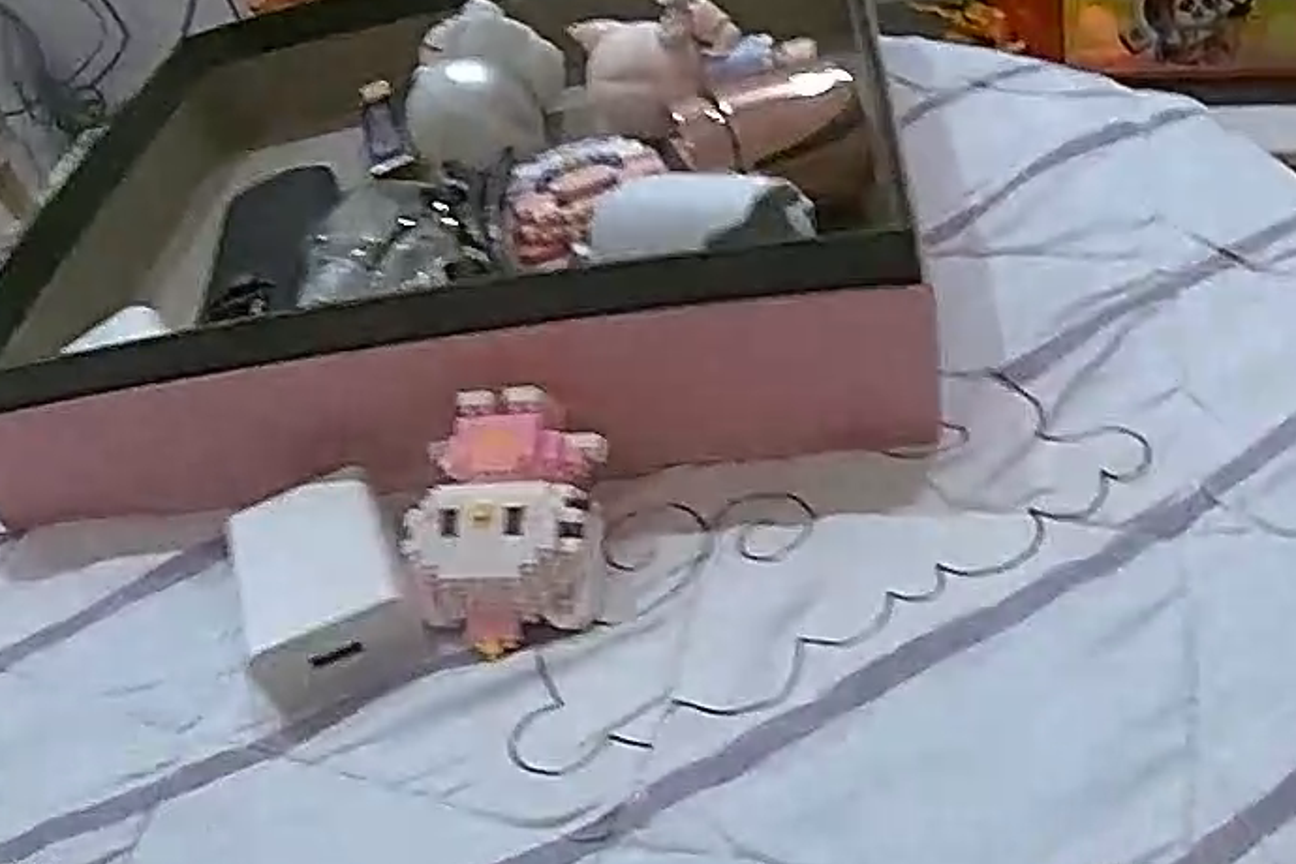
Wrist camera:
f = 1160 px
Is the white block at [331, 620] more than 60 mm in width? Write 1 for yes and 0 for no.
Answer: 0
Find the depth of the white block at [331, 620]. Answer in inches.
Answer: 10.0 in.
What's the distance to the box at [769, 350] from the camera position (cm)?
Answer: 25.5 cm.
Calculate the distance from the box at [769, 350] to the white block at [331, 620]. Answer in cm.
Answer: 11.5 cm.
